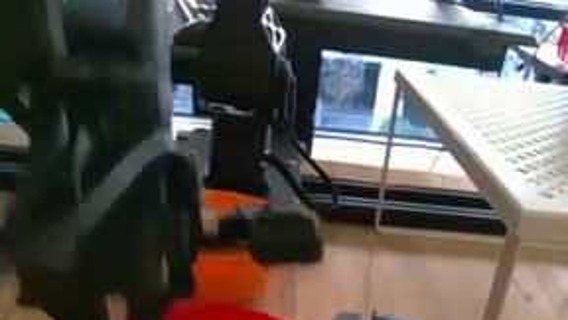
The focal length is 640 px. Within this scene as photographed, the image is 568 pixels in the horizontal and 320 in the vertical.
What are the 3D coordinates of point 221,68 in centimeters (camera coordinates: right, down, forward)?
(-5.2, -7.6, 55.8)

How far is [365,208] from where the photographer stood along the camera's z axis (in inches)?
24.16

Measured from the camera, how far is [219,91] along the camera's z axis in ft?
1.861

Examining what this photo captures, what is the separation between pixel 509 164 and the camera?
0.323 metres

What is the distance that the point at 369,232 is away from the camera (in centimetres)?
60.1

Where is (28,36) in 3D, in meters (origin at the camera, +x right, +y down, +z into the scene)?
(-0.070, -0.033, 0.183)

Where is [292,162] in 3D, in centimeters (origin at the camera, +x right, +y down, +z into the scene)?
(1.0, 0.4, 64.6)

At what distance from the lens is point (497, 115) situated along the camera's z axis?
43.0cm

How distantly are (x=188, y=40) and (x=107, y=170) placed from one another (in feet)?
1.146

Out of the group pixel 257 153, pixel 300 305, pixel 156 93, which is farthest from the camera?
pixel 257 153

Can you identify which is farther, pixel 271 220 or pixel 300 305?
pixel 300 305

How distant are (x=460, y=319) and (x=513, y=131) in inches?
6.12

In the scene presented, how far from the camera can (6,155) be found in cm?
64.5

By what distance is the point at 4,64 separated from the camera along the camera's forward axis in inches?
7.24

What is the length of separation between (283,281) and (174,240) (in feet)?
0.814

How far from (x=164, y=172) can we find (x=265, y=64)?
32.7cm

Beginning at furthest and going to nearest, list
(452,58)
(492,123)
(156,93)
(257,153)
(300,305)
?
(452,58) → (257,153) → (300,305) → (492,123) → (156,93)

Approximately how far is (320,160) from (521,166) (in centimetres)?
41.1

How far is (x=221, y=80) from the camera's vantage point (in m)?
0.562

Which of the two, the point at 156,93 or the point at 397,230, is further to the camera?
the point at 397,230

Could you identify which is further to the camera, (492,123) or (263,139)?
(263,139)

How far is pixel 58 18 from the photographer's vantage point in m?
0.191

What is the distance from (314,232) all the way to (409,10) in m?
1.031
